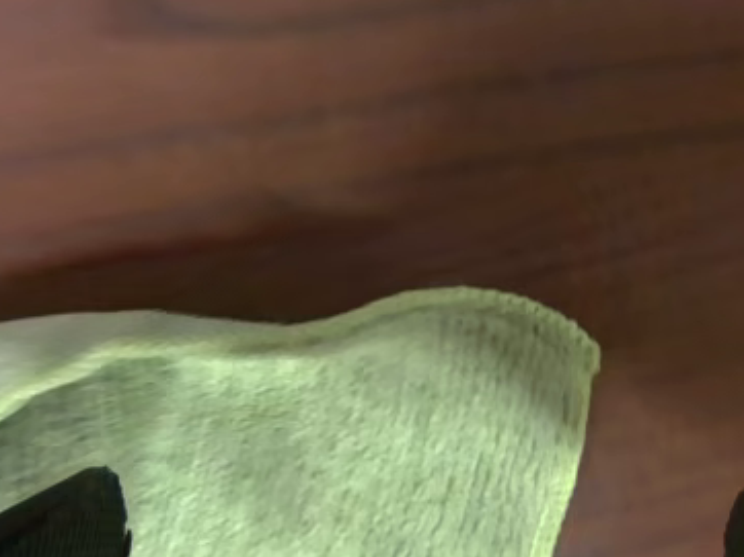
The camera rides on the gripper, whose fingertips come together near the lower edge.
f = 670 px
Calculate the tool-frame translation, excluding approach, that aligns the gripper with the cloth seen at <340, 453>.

Left by 1.8 centimeters and down by 2.3 centimeters.

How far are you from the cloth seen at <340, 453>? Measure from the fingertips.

5.4 centimeters.

